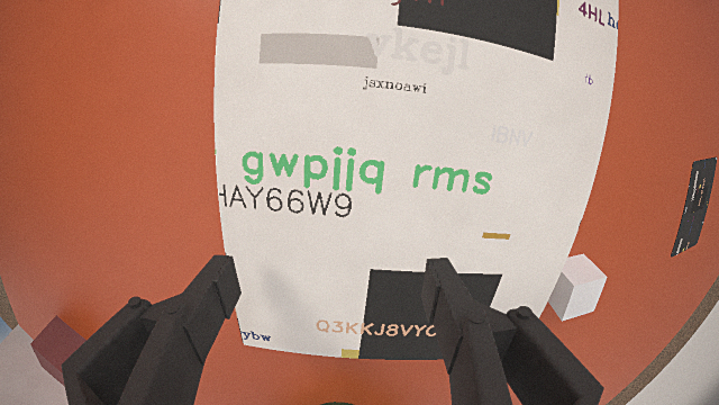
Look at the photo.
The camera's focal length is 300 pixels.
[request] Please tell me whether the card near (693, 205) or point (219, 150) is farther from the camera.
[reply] the card near (693, 205)
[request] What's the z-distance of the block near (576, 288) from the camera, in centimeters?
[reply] 13.0 cm
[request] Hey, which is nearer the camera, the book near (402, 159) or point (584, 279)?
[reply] the book near (402, 159)
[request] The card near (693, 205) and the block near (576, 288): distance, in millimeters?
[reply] 165 mm
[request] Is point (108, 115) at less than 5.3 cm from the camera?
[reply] no
